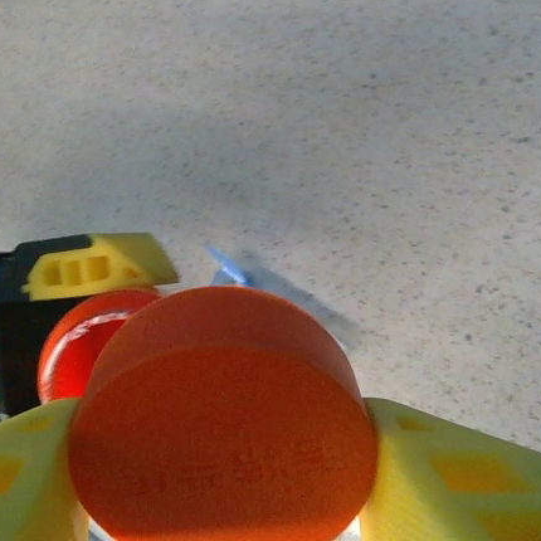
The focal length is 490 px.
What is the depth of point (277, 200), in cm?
38.9
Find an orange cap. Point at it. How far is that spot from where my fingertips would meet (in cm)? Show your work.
Where the fingertips would meet: pixel (224, 427), depth ≈ 9.3 cm
Orange cap: pixel (222, 428), depth ≈ 7.5 cm
Forward = object depth − fingertip depth = 7.5 − 9.3 = -1.8 cm
Right of the fingertips ≈ -0.1 cm
Down from the fingertips ≈ -0.6 cm
Total distance = √(forward² + right² + down²) = √((-1.8)² + (-0.1)² + (-0.6)²) = 1.9 cm
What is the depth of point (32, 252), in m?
0.212
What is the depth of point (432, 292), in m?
0.326
